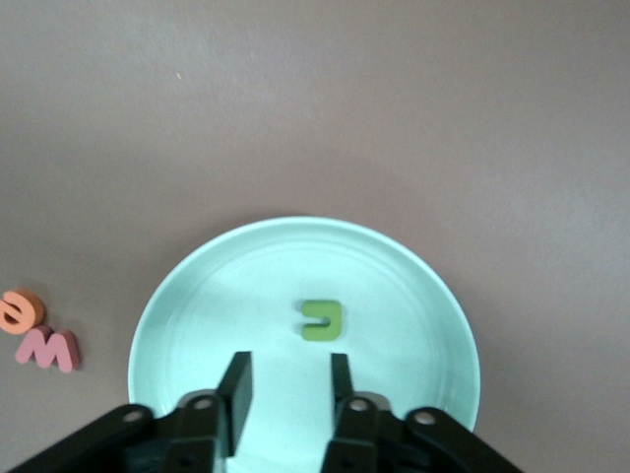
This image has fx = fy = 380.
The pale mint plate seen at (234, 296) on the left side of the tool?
Yes
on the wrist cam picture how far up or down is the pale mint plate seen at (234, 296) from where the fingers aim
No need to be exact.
2 cm up
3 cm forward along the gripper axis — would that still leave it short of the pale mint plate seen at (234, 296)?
Yes
